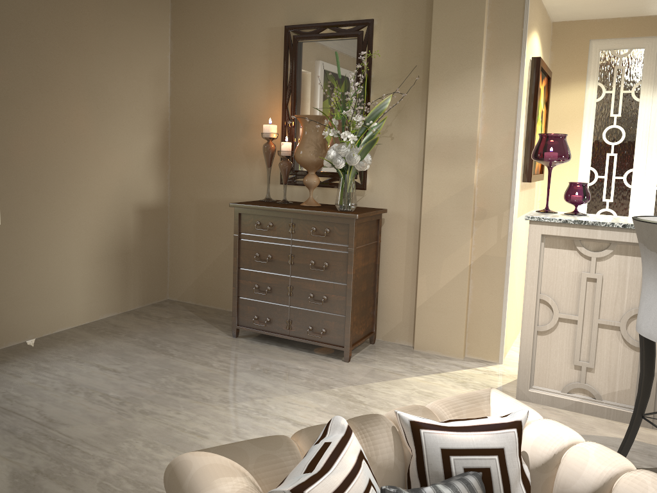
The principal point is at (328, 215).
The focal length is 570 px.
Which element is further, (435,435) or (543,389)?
(543,389)

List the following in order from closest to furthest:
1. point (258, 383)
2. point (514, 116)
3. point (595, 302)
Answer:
1. point (595, 302)
2. point (258, 383)
3. point (514, 116)

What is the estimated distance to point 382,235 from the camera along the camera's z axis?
3403mm

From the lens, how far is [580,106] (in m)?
3.84

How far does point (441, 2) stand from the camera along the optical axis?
307 centimetres

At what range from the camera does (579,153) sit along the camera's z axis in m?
3.87

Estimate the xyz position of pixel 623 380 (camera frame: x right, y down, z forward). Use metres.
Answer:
(1.29, 0.72, 2.49)

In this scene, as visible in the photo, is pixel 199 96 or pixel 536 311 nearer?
pixel 536 311

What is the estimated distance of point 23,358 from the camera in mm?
2954

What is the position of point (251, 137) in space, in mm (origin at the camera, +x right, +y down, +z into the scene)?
(-509, -524, 3770)

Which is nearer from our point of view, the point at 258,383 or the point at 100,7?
the point at 258,383

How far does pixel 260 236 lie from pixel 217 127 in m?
1.02

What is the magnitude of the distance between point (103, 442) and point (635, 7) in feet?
12.1

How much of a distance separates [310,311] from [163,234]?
1.51 m

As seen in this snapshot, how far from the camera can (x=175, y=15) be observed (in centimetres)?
398

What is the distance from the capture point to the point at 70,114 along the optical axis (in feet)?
11.0

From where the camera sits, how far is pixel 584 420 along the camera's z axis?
249cm

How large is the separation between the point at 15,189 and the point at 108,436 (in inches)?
62.0

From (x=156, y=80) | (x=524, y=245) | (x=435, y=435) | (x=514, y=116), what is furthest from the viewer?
(x=156, y=80)

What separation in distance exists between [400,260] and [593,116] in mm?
1706

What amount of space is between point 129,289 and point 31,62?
157 cm

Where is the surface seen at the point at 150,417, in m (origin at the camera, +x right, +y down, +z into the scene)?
(-0.74, 0.84, 2.36)

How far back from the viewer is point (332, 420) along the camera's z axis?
3.67ft
